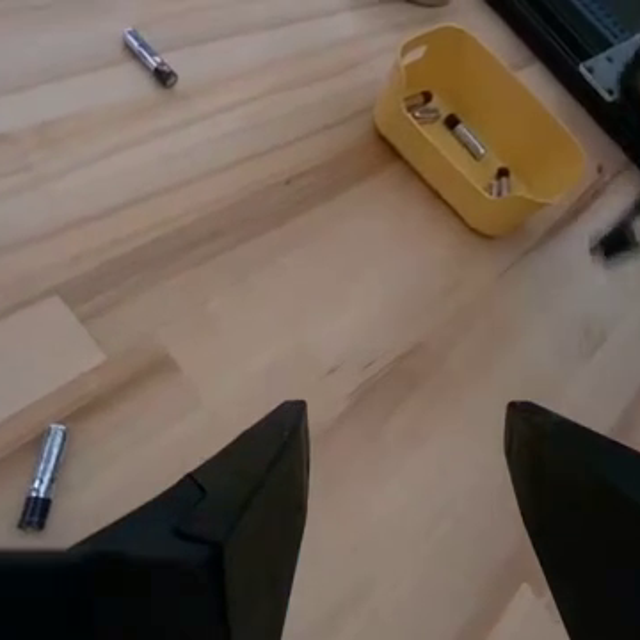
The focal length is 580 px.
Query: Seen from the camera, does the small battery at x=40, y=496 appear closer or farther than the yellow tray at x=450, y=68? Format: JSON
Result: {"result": "closer"}
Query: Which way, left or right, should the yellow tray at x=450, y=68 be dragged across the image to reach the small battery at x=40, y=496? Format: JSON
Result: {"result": "left"}
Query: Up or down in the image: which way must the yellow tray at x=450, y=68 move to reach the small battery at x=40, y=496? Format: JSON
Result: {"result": "down"}
